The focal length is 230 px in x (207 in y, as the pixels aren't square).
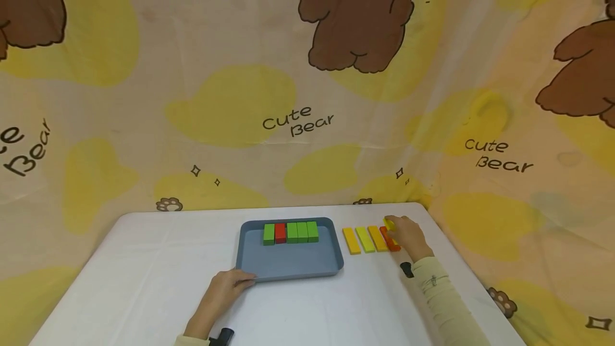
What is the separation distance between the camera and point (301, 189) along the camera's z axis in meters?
0.736

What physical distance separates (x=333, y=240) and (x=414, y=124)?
0.445 m

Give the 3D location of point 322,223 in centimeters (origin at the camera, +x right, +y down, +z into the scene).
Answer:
(3.7, 17.8, 70.9)

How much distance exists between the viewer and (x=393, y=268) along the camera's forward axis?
0.622 metres

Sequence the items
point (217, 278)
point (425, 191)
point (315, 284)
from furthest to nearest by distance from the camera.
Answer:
point (425, 191), point (315, 284), point (217, 278)

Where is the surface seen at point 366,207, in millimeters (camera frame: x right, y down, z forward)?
(196, 137, 802)

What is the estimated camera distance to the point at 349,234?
2.273ft

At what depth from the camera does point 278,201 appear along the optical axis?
0.755m

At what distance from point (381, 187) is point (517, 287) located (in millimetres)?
426

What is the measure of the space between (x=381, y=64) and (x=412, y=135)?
277 millimetres

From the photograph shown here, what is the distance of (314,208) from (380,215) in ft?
0.744

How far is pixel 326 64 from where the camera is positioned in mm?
505

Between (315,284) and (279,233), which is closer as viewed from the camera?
(315,284)

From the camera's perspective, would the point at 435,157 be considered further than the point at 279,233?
Yes

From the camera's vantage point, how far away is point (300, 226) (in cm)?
68.3

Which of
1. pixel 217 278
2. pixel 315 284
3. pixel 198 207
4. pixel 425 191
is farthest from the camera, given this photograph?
pixel 425 191

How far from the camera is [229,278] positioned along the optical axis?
480 millimetres

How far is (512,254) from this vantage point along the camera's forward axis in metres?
0.553

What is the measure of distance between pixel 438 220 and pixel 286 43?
739 millimetres

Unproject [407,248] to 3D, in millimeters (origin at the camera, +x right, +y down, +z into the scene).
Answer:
(230, 201, 541)

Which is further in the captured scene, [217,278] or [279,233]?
[279,233]

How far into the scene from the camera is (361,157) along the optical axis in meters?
0.688

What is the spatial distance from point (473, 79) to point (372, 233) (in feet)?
1.746
